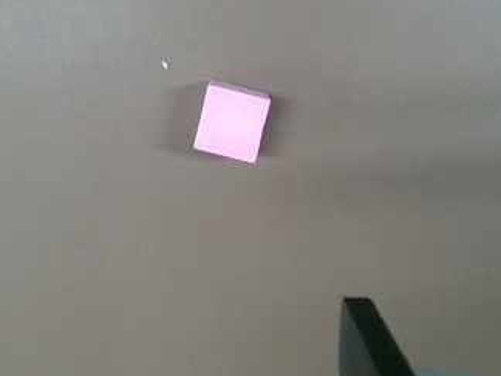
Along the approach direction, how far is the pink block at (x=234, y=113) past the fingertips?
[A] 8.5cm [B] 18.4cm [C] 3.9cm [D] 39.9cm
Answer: D
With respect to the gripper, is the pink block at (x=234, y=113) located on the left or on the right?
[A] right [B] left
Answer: A
